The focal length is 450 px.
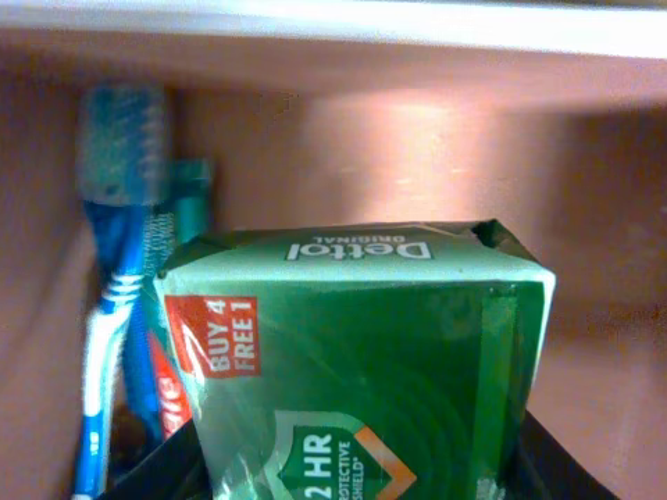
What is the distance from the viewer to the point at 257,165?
0.145 m

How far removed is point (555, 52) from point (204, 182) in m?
0.112

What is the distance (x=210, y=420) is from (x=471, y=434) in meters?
0.035

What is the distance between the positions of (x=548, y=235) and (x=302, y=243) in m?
0.096

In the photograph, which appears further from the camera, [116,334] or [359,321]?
[116,334]

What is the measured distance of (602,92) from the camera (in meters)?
0.090

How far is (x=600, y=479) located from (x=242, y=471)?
143 millimetres

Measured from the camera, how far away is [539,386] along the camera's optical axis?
14.7 centimetres

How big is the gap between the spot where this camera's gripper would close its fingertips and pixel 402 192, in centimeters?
7.3

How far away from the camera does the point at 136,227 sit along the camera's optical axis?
14.1 cm

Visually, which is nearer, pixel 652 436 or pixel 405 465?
pixel 405 465

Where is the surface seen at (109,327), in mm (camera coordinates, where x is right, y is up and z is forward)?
(-72, -25, 144)

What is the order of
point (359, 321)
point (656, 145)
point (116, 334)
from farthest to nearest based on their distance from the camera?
point (116, 334), point (656, 145), point (359, 321)

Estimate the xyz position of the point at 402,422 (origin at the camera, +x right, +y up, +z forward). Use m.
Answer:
(0.009, -0.023, 0.060)

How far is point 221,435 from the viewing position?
0.202 ft

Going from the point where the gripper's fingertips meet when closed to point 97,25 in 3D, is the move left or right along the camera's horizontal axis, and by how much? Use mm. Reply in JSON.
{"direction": "left", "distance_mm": 32}

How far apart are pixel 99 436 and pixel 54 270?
5.9 centimetres

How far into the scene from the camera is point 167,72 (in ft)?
0.350

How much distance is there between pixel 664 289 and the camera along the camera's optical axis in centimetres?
13.5

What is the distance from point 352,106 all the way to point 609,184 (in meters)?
0.079

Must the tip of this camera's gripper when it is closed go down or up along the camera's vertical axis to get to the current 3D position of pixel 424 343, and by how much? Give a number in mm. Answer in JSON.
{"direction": "up", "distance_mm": 23}

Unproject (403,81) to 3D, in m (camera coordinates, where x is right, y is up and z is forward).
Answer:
(0.016, 0.038, 0.100)

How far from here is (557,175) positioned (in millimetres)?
132

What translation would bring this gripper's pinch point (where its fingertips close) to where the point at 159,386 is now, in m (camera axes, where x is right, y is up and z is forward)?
(-0.060, -0.012, 0.058)

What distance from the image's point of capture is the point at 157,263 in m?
0.144

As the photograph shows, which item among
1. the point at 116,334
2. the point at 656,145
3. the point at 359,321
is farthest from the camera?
the point at 116,334

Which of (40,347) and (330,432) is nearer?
(330,432)
